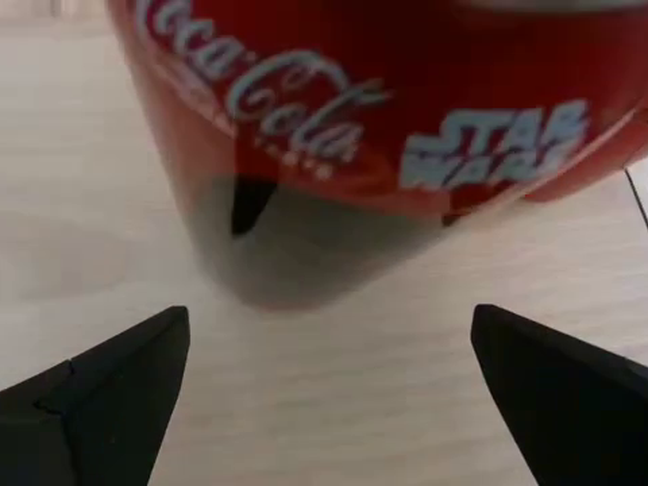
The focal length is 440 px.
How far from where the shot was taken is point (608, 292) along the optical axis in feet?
0.596

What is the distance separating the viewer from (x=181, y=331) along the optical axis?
9.8cm

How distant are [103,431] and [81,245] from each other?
3.74 inches

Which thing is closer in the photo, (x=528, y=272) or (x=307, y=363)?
(x=307, y=363)

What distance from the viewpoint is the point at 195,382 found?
5.49 inches

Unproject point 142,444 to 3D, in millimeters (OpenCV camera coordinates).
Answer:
(-34, 38, 79)

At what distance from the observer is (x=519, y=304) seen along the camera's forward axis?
17.1 cm

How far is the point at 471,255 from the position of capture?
173 mm

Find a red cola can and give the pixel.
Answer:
[408, 122]

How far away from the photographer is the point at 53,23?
16.5cm

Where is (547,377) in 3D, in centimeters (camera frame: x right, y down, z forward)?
(4.1, 2.5, 8.2)

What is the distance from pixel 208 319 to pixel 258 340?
18mm

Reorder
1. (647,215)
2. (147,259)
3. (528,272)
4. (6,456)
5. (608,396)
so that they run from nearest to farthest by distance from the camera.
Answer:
(6,456) < (608,396) < (147,259) < (528,272) < (647,215)

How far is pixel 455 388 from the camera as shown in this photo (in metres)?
0.157

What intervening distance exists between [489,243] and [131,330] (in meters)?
0.138

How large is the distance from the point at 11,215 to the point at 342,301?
0.384 feet

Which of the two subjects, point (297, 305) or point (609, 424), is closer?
point (609, 424)

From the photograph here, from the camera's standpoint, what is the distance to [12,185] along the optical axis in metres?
0.143
